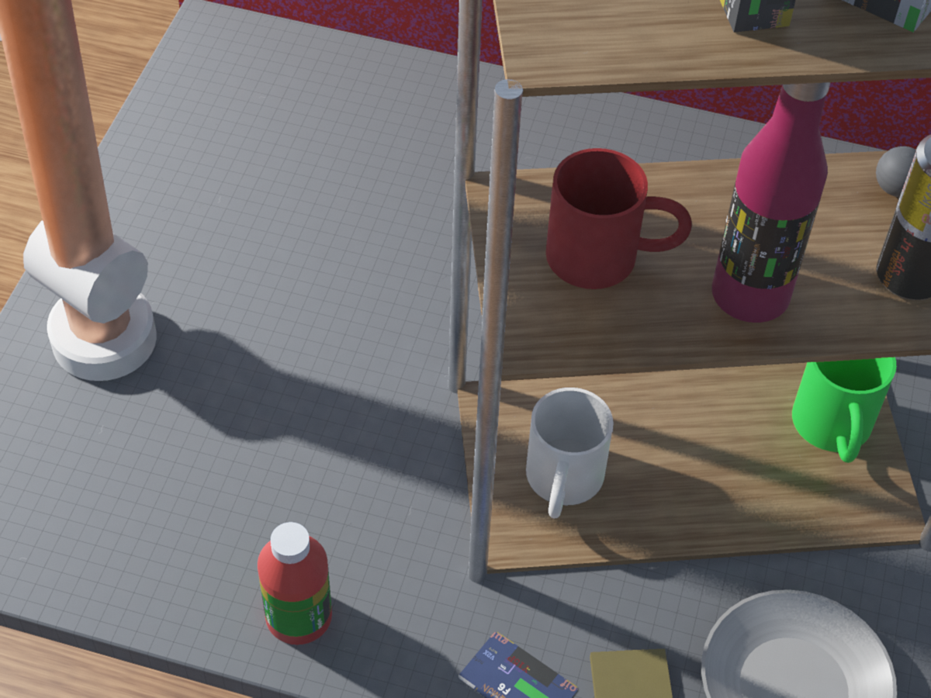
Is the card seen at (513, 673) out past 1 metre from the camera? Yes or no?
Yes

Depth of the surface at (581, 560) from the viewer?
1.4 metres

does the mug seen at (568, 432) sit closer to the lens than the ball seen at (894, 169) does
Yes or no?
No

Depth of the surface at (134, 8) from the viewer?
3.0 metres

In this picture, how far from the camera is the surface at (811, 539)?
1.4 metres

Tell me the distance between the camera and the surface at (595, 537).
1.4 metres

